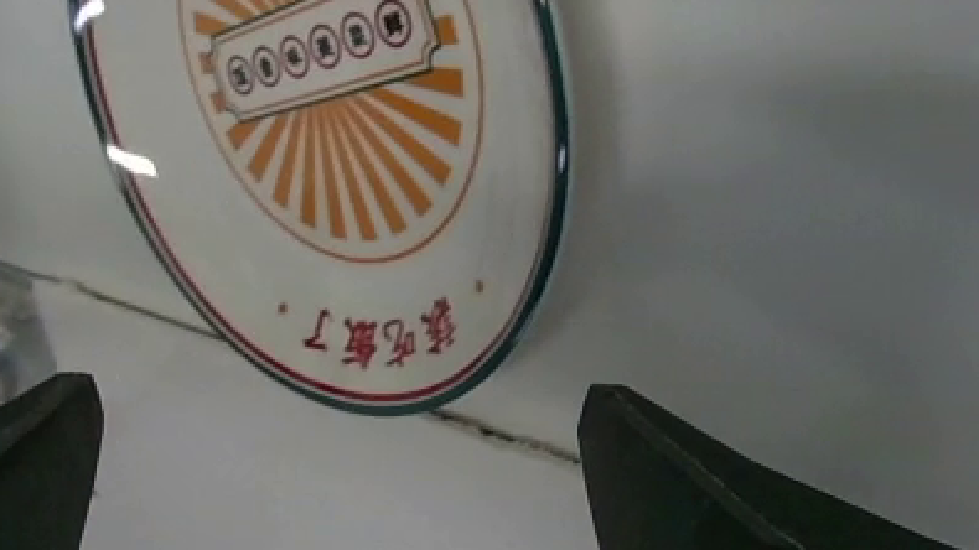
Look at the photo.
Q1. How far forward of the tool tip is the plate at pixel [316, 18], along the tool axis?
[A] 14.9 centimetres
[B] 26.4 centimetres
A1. [A] 14.9 centimetres

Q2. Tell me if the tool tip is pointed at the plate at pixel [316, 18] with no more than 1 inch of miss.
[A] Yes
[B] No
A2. [B] No

